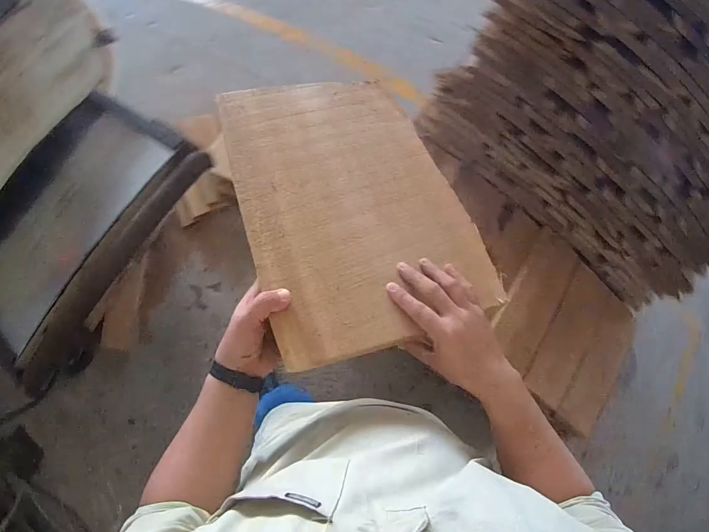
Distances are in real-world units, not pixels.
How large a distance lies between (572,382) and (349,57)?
1.741m

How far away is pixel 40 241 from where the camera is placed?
0.746 meters

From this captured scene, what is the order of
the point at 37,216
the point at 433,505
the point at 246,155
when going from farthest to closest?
1. the point at 37,216
2. the point at 246,155
3. the point at 433,505

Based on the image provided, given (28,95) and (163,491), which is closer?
(163,491)

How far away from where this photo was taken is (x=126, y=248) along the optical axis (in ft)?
2.474

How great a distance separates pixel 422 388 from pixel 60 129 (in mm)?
1553

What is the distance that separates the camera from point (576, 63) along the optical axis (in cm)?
75.8

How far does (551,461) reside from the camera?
15.09 inches

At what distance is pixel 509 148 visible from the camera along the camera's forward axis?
1.084 metres

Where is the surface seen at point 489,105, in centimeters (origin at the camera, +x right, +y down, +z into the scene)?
(39.3, -45.5, 100.1)

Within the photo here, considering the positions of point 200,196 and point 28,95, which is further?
point 200,196

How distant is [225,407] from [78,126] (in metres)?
0.888

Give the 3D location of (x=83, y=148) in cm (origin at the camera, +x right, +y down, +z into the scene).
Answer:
(-69.2, -30.7, 79.6)

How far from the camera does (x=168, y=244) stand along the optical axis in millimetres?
1557

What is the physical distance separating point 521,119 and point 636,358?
1562mm

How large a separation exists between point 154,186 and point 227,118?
0.340 m

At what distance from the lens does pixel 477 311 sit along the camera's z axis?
45.4 cm

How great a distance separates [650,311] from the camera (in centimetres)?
174.8

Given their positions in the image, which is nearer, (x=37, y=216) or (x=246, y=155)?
(x=246, y=155)

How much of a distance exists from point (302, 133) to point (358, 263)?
0.772 feet

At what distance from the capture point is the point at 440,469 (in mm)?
354

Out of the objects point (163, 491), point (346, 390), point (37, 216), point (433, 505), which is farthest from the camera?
point (346, 390)

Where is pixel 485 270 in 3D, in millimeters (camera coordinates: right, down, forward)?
(182, 6, 520)
